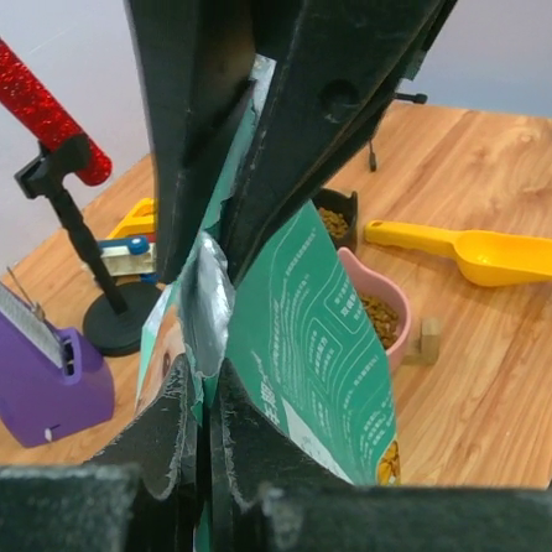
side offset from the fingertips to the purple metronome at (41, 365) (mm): left 157
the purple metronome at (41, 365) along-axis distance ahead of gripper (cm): 18.8
